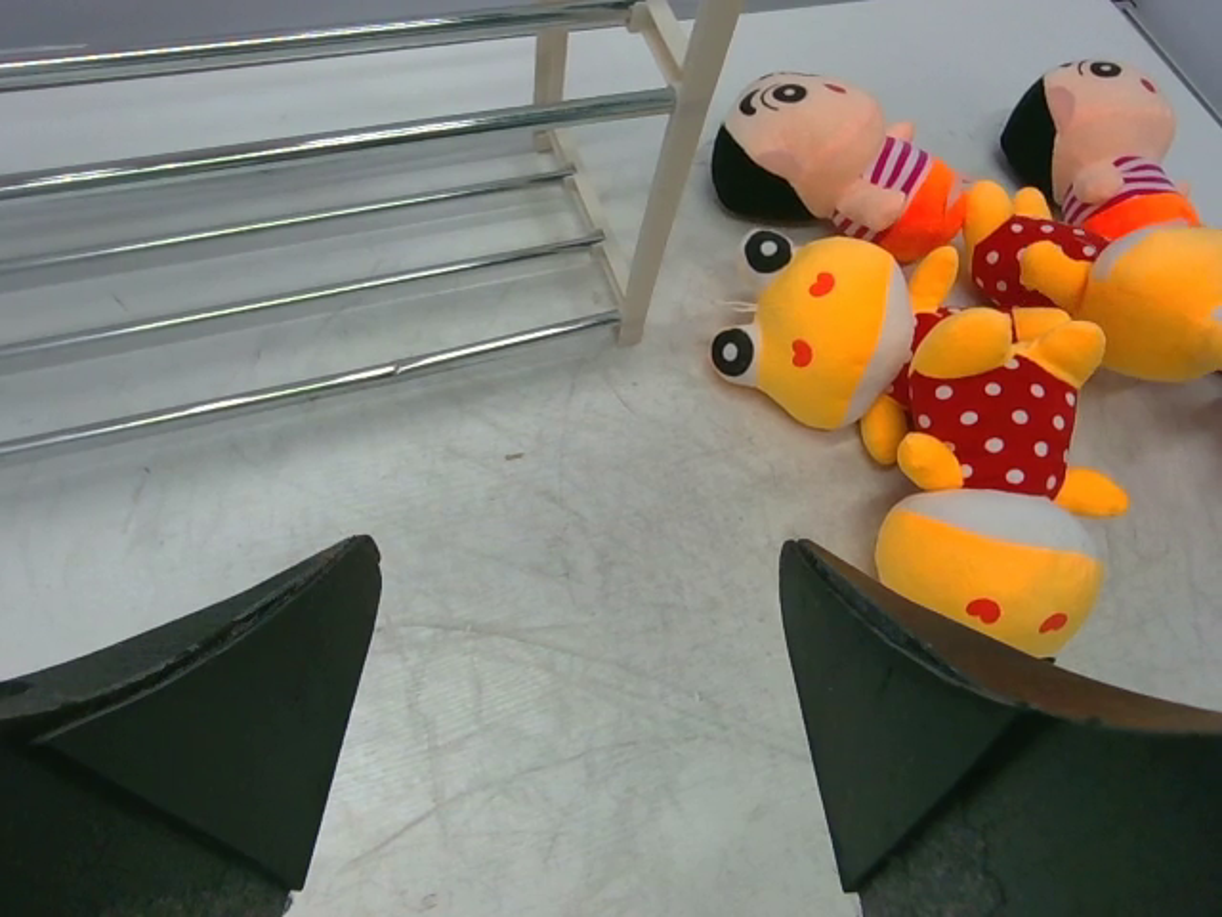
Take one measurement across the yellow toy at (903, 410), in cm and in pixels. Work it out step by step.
True span ≈ 23.0 cm
Edge pixels: (737, 327), (1112, 514)
Span in the image = √((1112 − 737)² + (514 − 327)²) = 419 px
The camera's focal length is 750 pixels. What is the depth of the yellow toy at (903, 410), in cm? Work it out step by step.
Depth = focal length × true span ÷ span in the image = 750 × 23.0 ÷ 419 = 41.2 cm
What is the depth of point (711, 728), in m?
0.396
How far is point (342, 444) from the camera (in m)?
0.433
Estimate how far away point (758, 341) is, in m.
0.450
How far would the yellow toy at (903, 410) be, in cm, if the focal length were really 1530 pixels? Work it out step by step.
Depth = focal length × true span ÷ span in the image = 1530 × 23.0 ÷ 419 = 84.0 cm
